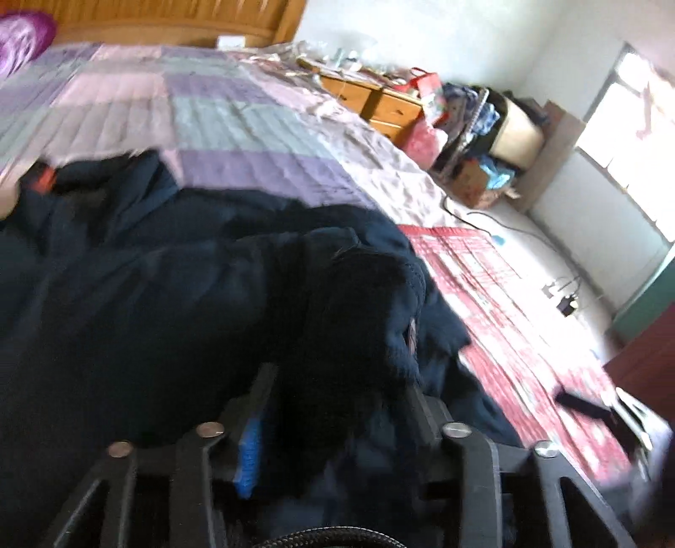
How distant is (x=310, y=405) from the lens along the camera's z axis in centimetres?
10.1

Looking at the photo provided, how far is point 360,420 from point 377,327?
3.9 centimetres

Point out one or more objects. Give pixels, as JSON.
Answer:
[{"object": "dark navy garment", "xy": [190, 295]}]

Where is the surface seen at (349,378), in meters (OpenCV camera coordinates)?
(0.007, 0.039, 0.104)

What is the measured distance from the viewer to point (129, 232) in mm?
158

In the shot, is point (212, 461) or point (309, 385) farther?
point (309, 385)

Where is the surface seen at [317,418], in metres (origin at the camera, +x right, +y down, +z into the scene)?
(-0.006, 0.055, 0.098)

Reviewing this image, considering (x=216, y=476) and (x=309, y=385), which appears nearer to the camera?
(x=216, y=476)

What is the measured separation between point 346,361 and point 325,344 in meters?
0.012

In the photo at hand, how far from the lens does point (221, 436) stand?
0.207ft

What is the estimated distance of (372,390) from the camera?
0.101 m

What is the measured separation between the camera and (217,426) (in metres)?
0.067

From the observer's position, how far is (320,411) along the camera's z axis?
99mm

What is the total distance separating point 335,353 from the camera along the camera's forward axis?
0.110m

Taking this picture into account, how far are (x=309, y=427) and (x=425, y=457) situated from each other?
0.051 meters

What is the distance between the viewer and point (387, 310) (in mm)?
113

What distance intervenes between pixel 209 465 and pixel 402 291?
10.1 cm
